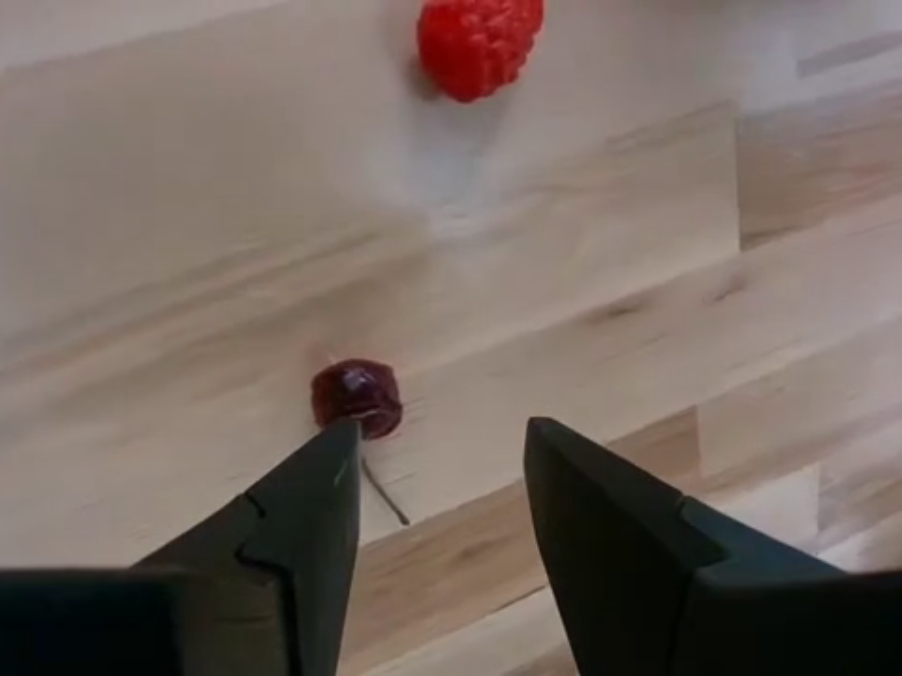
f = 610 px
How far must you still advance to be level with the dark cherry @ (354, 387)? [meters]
About 0.029 m along the axis.
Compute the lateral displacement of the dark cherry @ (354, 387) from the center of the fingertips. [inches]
0.8 in left, roughly.
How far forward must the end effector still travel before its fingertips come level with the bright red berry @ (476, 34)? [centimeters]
Estimated 3.8 cm.
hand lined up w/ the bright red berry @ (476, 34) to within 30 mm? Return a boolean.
false
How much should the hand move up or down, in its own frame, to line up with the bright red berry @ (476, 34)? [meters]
You'd move 0.072 m up.
